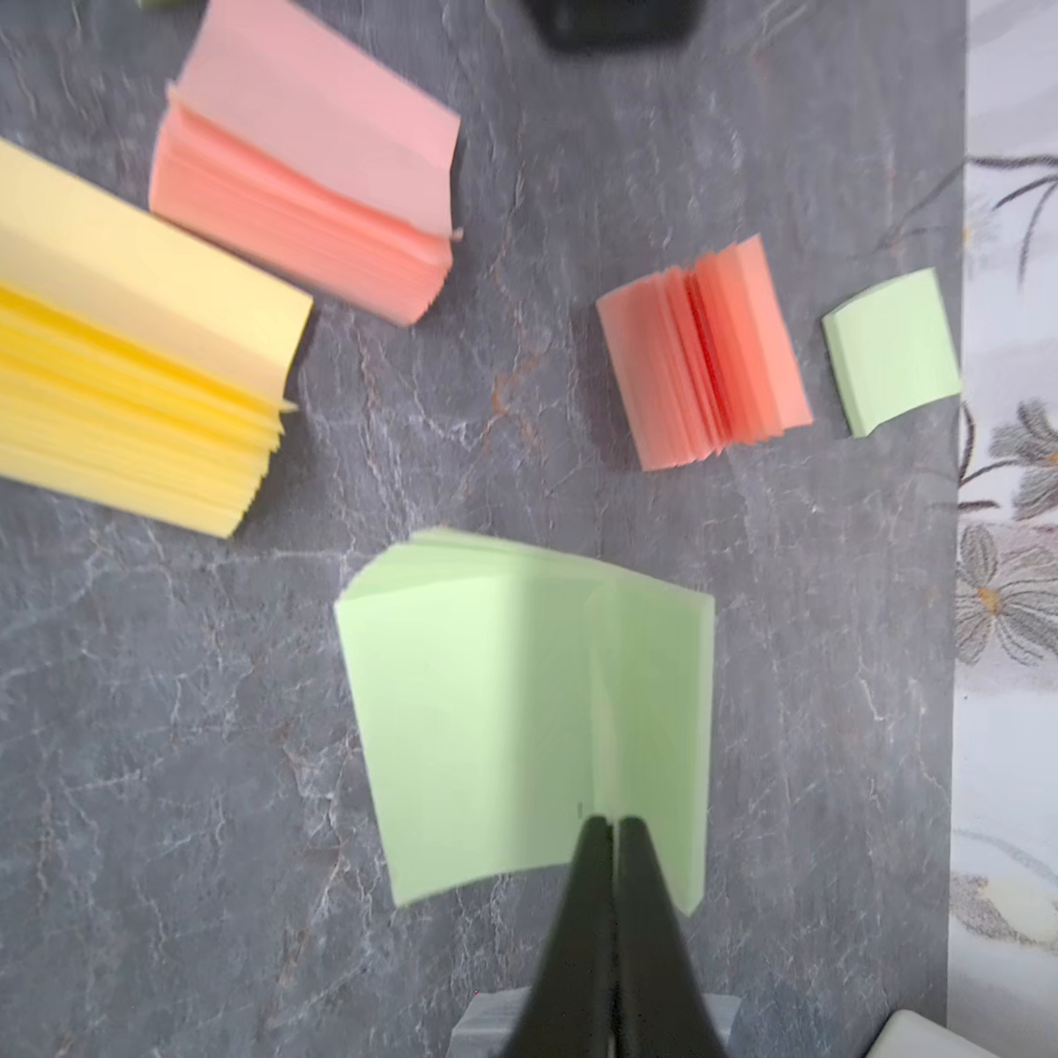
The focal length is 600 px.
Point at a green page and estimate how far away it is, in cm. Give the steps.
Location: (889, 332)
Edge pixels: (874, 286), (909, 409)
Size in the image = sqrt((909 - 874)^2 + (409 - 286)^2) = 128 px
Actual size ≈ 8.0 cm
Depth = focal length * actual size / size in the image = 600 * 8.0 / 128 = 37.5 cm
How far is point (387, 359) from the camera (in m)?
0.22
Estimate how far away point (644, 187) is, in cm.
29.5
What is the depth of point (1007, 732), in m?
0.46
